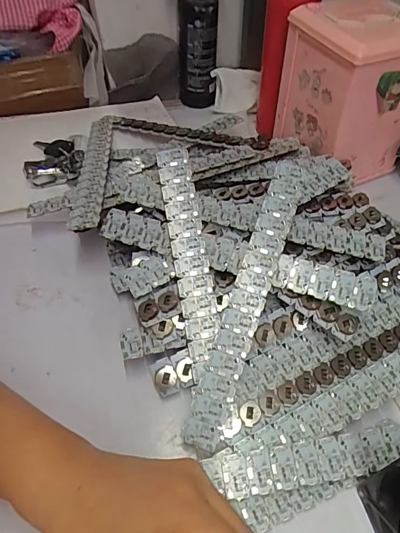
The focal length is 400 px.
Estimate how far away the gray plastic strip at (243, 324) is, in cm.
34.4
